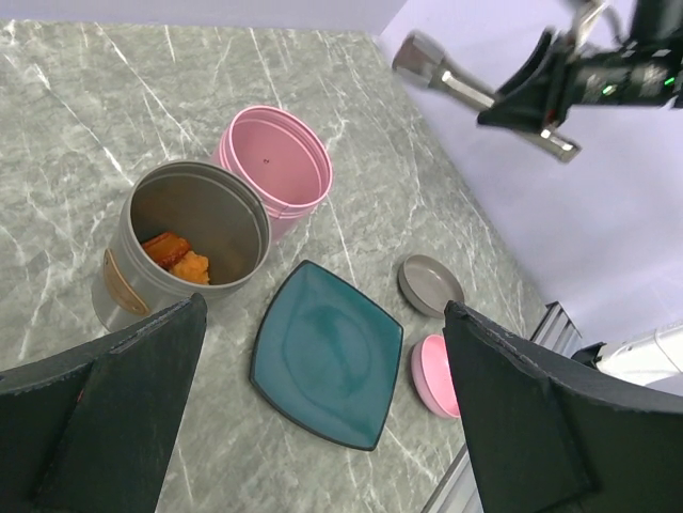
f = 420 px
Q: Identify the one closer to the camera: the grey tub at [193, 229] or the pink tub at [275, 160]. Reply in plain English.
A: Going with the grey tub.
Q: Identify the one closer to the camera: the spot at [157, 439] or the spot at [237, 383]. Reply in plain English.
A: Going with the spot at [157, 439].
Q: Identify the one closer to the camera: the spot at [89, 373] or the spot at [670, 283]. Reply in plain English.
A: Going with the spot at [89, 373].
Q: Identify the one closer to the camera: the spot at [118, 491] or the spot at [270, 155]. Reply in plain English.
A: Going with the spot at [118, 491].
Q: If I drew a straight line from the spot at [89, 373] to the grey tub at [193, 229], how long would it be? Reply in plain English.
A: Around 316 mm, point to point.
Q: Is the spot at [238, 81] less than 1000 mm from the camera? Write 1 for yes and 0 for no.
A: 1
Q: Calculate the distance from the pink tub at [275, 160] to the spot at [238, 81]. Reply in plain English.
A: Close to 228 mm.
